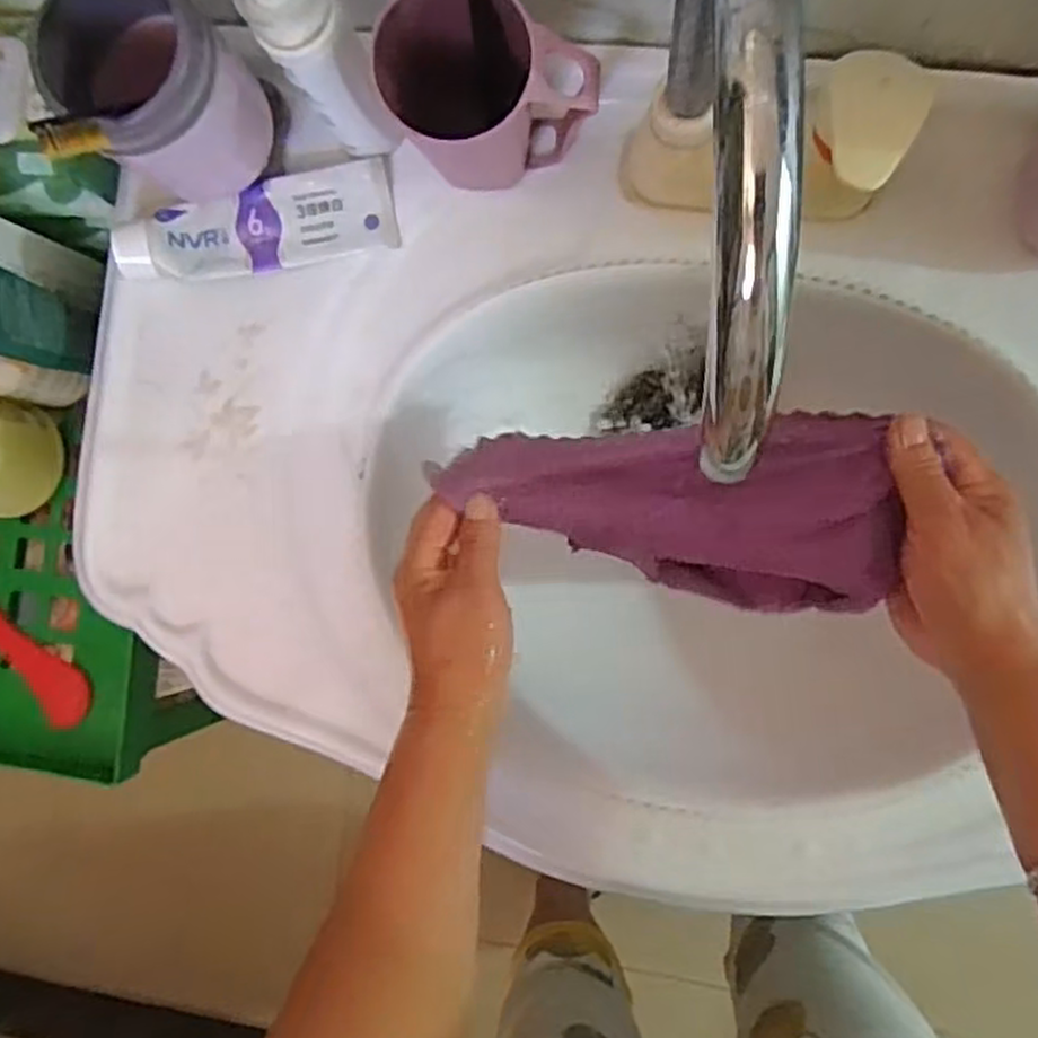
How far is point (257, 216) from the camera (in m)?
0.497
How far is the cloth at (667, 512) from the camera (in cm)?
44.9
